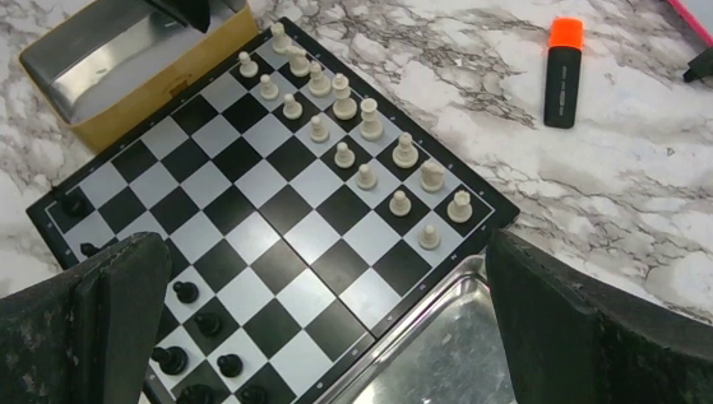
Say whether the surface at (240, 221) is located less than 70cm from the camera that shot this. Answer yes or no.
yes
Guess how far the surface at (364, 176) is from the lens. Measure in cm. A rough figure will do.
approx. 42cm
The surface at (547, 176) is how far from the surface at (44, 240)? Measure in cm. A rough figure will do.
approx. 41cm
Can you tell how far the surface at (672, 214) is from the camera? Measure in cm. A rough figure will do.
approx. 42cm
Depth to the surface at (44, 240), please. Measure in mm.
approx. 454mm
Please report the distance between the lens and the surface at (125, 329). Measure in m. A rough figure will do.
approx. 0.12m
